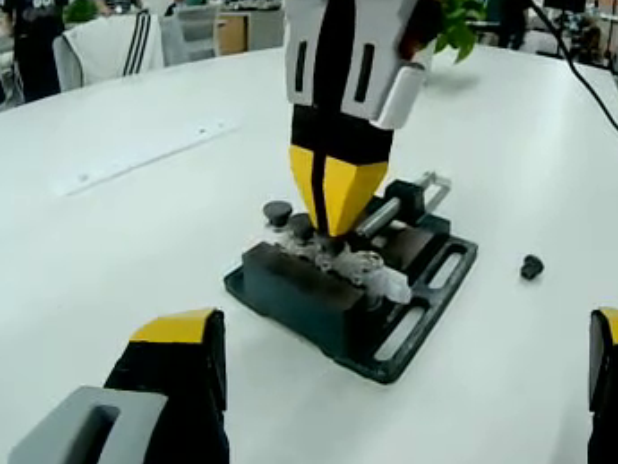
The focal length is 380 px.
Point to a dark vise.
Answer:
x=405, y=312
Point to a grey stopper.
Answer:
x=278, y=215
